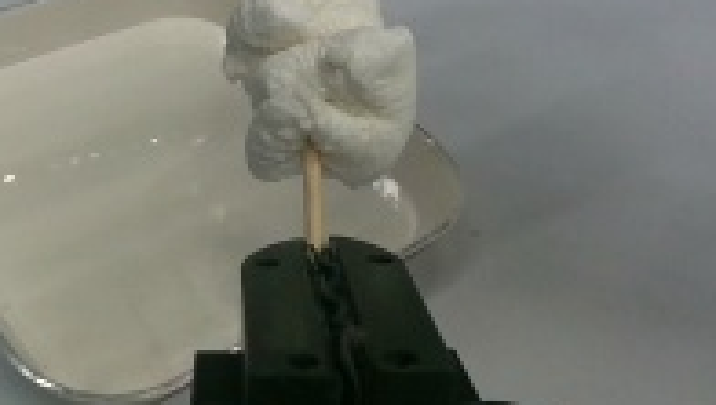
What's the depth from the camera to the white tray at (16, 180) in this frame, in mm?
234 mm
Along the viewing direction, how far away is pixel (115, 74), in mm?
277 mm
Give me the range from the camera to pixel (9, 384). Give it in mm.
189 mm
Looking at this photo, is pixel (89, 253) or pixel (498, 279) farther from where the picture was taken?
Pixel (498, 279)
